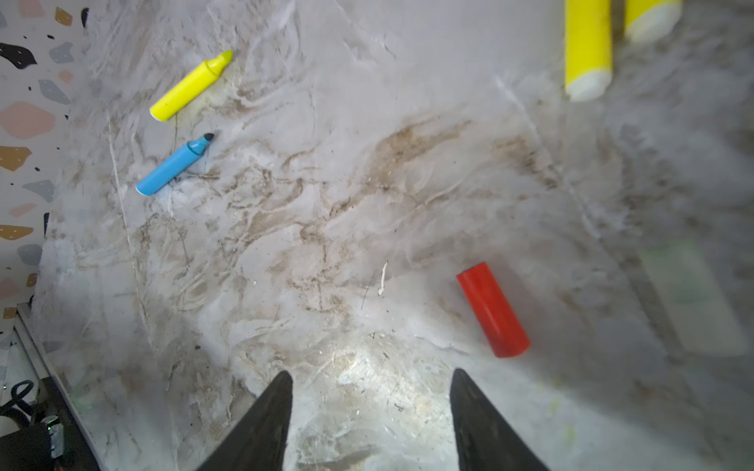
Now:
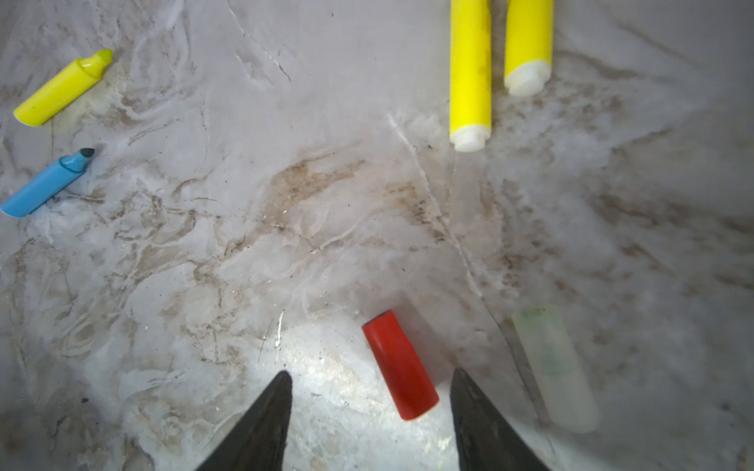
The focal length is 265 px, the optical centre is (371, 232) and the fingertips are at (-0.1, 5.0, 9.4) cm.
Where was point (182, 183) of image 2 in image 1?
[291, 156]
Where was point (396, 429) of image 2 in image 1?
[503, 368]
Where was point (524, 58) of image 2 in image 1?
[652, 2]
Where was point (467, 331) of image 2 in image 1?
[583, 272]
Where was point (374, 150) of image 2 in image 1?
[480, 110]
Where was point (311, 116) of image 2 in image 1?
[416, 86]
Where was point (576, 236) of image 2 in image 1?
[709, 172]
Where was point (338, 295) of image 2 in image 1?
[443, 244]
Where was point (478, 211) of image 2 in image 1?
[594, 157]
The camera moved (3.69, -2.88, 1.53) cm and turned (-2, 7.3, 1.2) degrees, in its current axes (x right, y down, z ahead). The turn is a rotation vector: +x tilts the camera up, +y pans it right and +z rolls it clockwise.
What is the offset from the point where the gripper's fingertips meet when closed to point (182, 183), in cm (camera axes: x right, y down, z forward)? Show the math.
Same point in image 1: (291, 156)
Lens distortion: small
Without the rotation = (291, 156) rotated by (2, -7.3, -1.2) degrees = (250, 144)
Shift in x = 250 - 182 = 68 px
Pixels from centre = 250 - 371 = -121 px
Depth = (focal length · move right - pixels from centre · move ahead) / shift = (265 · 3.69 - (-121) · 1.53) / 68 = (977.85 - (-185.13)) / 68 = 1162.98 / 68 = 17.1 cm
Right of the camera ≈ -12.2 cm
Down from the camera ≈ -3.0 cm
Offset = (right, down, depth) - fingertips = (-12.2, -3.0, 17.1) - (-0.1, 5.0, 9.4) = (-12.1, -8.0, 7.7) cm
Between the fingers? no
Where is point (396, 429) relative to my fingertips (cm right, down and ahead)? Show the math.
Same point in image 1: (503, 368)
Lens distortion: small
Without the rotation = (503, 368) rotated by (2, -7.3, -1.2) degrees = (464, 348)
Shift in y = 348 - 429 = -81 px
Pixels from centre = 348 - 232 = 116 px
Depth = (focal length · move down - pixels from centre · move ahead) / shift = (265 · (-2.88) - 116 · 1.53) / (-81) = (-763.2 - 177.48) / (-81) = -940.68 / (-81) = 11.6 cm
Right of the camera ≈ 1.1 cm
Down from the camera ≈ 8.1 cm
Offset = (right, down, depth) - fingertips = (1.1, 8.1, 11.6) - (-0.1, 5.0, 9.4) = (1.2, 3.1, 2.2) cm
Between the fingers? no
